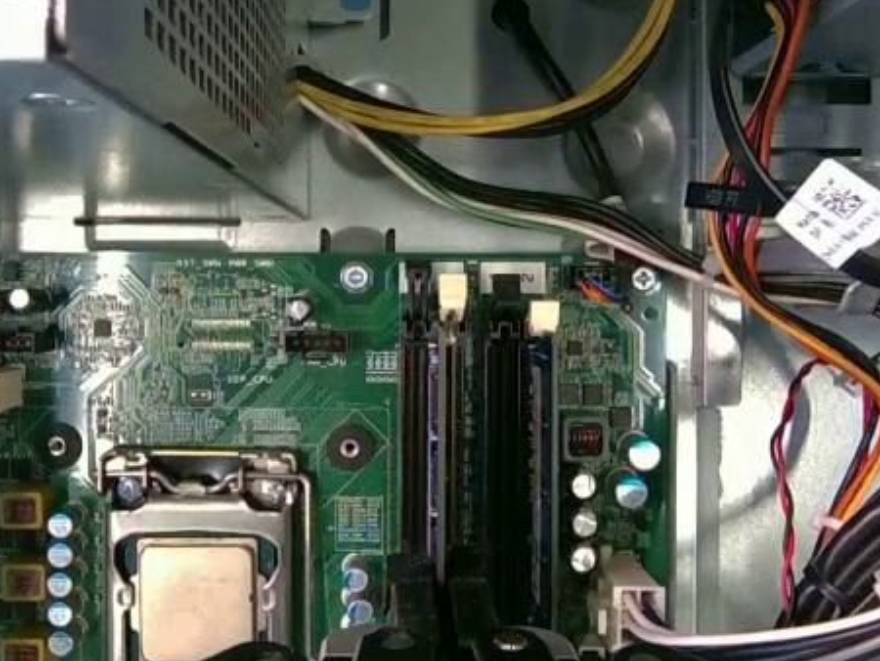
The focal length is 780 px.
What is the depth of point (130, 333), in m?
0.198
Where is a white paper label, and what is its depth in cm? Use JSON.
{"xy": [836, 214], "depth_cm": 11.7}
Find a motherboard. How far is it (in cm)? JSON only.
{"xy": [67, 478], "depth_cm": 19.6}
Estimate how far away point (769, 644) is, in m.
0.141
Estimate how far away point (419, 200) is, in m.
0.204
